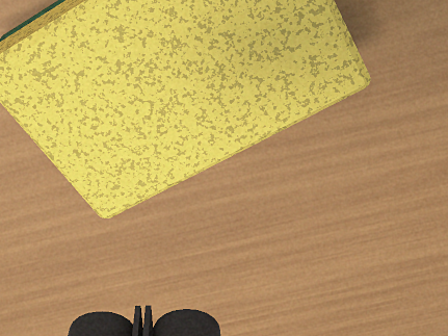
What distance is there between pixel (x=399, y=72) and the sponge seen at (x=179, y=54)? Tell me briefly. Estimated: 73 mm.
Compared with pixel (x=331, y=275), is the sponge seen at (x=179, y=54) farther from the camera? Yes or no? No.
Tell me if pixel (x=185, y=25) is nearer to the camera than 320 mm. Yes or no? Yes.
Need the closer of pixel (x=165, y=285) and pixel (x=399, y=72) to the camera. Tell me briefly. Pixel (x=399, y=72), I think.
From this vantage point, how far off is pixel (x=278, y=92)? Tell me briefly. 161 mm from the camera.
What distance is pixel (x=257, y=73) from the camera at? Tell me briefly. Roughly 158 mm from the viewpoint.
Find the distance between pixel (x=81, y=294) and the camera. Tell me briefly. Estimated at 231 mm.
Estimate the true distance between pixel (x=81, y=294) and pixel (x=185, y=25). Tell me briefly. Just about 125 mm.
